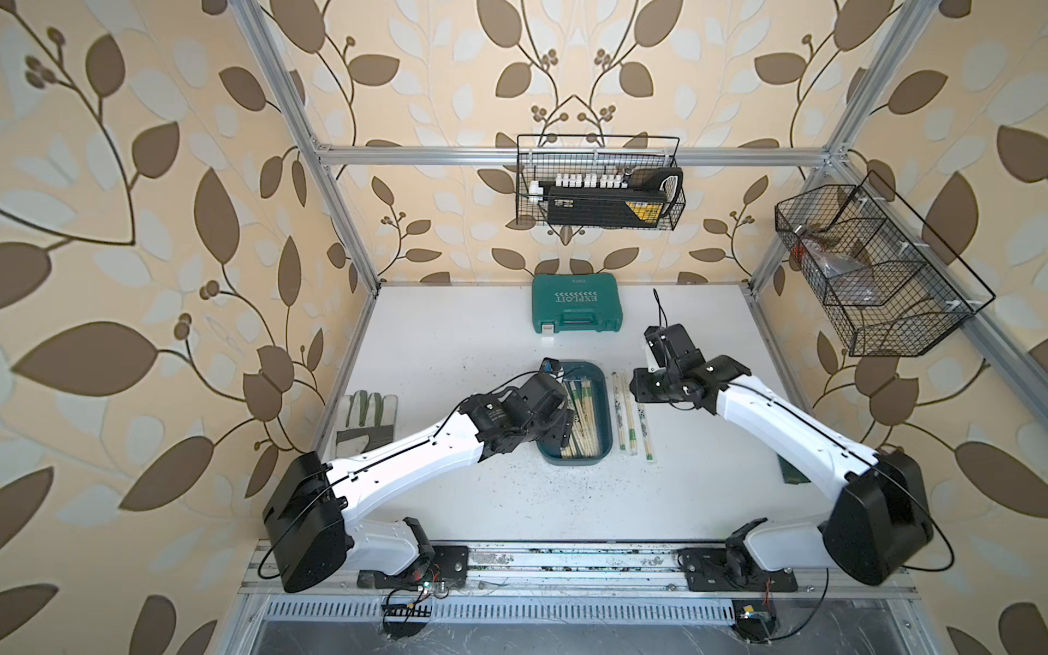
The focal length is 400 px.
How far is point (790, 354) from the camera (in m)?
1.117
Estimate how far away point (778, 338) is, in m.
1.162
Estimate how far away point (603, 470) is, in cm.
87.7
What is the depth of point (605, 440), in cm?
89.9
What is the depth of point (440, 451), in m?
0.496
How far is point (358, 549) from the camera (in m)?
0.496
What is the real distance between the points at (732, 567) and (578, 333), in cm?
61.2
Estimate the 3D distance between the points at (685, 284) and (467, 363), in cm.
71.7
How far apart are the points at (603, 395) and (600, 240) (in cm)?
45.2
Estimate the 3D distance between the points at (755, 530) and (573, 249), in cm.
79.1
